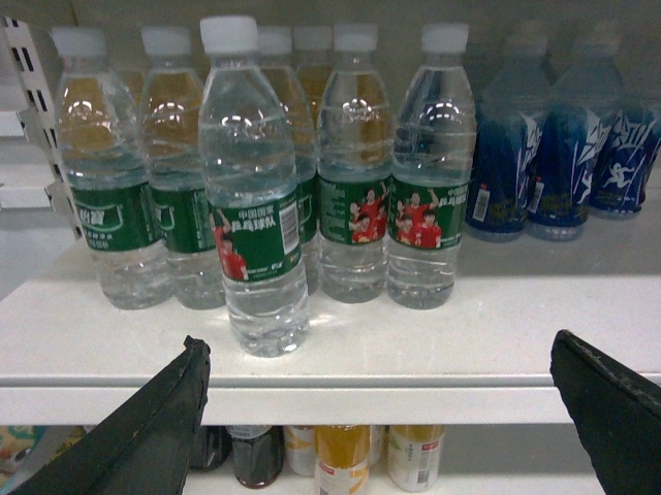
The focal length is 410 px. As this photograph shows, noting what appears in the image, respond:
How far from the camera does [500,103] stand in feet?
1.405

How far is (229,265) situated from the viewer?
0.896ft

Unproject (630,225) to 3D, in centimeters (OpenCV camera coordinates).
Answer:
(37.7, -3.8, 52.5)

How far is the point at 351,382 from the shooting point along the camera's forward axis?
0.299 m

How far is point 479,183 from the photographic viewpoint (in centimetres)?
47.5

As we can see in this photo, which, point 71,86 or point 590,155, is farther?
point 590,155

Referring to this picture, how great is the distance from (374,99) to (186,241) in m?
0.183

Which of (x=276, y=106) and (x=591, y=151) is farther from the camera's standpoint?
(x=591, y=151)

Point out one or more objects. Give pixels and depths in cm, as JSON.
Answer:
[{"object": "white shelf", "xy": [413, 402], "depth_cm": 29.6}]

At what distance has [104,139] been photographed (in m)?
0.302

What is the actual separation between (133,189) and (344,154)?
0.550 ft

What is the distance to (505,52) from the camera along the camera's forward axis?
0.418 meters

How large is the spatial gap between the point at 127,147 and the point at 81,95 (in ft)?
0.150

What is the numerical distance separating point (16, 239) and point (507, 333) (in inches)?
26.76

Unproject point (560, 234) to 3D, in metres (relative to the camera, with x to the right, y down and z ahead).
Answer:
(0.262, -0.024, 0.480)

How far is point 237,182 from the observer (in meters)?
0.248

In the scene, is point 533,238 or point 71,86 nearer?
point 71,86

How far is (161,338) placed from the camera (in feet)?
1.102
